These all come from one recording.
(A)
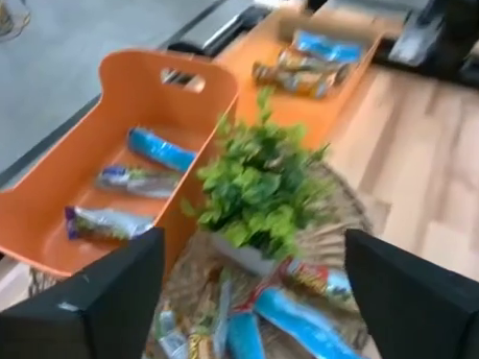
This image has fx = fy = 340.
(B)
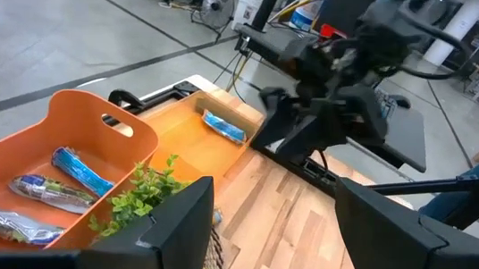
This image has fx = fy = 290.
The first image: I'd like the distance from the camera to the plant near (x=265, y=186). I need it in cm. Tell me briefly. Approximately 24.9 cm.
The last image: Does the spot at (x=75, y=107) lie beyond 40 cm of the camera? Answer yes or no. yes
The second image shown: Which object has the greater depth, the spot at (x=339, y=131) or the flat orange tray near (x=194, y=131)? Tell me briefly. the flat orange tray near (x=194, y=131)
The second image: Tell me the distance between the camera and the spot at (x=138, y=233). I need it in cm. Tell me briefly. Maybe 6.3 cm.
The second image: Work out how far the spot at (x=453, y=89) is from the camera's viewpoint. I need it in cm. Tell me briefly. About 510.1 cm from the camera.
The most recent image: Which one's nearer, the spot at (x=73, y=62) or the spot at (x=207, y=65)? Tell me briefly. the spot at (x=73, y=62)
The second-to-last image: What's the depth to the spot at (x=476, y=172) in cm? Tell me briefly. Depth: 43.9 cm.
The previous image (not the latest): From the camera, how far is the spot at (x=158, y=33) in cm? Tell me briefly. Roughly 231.8 cm from the viewpoint.
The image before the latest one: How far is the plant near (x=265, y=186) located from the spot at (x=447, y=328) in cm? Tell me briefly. 18.7 cm
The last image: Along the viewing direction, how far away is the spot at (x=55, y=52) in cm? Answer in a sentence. It's 221.0 cm away.
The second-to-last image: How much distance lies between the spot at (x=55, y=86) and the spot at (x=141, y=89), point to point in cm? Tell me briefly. Roughly 186.9 cm.
